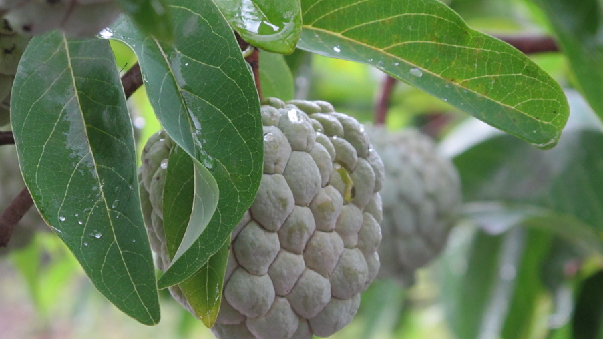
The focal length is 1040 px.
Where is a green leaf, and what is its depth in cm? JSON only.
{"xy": [85, 165], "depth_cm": 28.5}
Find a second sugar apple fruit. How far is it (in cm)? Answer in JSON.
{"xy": [292, 227], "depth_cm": 30.4}
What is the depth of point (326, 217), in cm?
31.0
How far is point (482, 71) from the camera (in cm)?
30.7
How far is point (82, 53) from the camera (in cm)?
28.7
